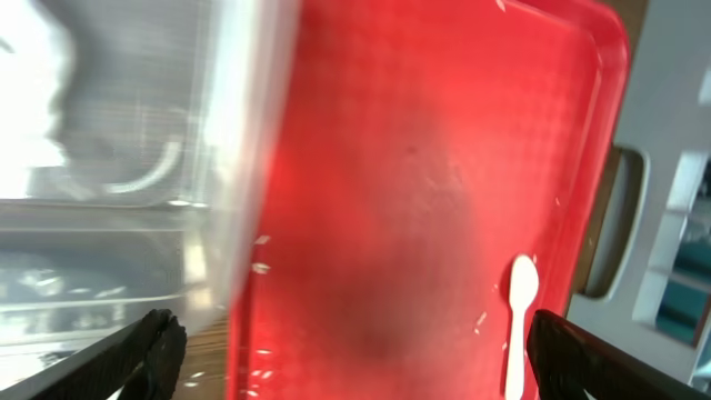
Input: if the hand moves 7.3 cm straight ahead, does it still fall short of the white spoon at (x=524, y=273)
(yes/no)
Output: Yes
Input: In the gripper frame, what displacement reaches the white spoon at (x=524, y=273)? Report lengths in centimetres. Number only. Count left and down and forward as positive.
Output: [-14.7, 12.1, 18.2]
